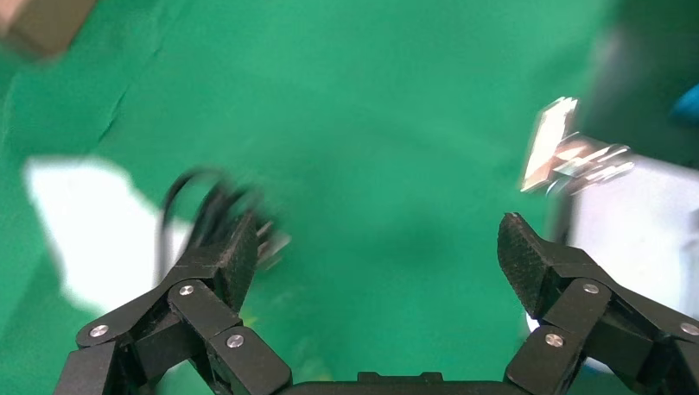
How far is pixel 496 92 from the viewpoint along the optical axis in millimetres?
320

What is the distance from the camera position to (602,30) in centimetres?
32.6

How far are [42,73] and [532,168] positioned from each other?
403 mm

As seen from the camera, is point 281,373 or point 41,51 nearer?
point 281,373

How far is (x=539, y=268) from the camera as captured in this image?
0.121 m

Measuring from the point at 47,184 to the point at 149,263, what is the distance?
0.099 metres

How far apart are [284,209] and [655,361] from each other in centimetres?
24.9

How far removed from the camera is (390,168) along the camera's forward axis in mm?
309

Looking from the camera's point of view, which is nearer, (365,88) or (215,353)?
(215,353)

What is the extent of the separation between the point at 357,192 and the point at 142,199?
0.171m

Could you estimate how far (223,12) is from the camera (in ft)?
1.022

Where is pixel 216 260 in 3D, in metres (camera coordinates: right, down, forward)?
(-0.043, 0.021, 0.120)

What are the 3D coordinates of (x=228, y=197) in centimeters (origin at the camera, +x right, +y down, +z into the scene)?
(-9.5, 0.0, 29.0)

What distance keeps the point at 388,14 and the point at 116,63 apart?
224 millimetres

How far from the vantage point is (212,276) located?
0.112 meters

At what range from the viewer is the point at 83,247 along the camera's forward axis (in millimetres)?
291

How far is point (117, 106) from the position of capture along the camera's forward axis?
0.298m

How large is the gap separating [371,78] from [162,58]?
0.172 meters

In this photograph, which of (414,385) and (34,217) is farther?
(34,217)

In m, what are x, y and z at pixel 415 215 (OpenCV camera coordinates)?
(0.055, 0.015, 0.305)

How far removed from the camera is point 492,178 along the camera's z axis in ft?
1.038
